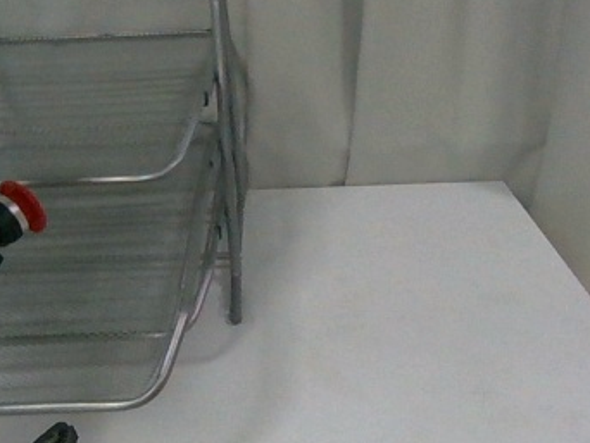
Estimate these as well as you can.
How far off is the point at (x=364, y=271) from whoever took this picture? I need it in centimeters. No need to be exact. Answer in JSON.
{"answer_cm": 66}
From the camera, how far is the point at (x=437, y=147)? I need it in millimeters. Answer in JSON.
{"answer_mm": 804}
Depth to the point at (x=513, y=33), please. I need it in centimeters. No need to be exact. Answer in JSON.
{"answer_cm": 74}
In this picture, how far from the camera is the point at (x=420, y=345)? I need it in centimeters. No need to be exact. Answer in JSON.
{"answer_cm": 55}
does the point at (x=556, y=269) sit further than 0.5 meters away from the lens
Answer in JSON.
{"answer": true}
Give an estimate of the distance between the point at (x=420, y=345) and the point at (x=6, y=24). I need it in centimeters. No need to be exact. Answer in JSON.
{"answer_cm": 53}
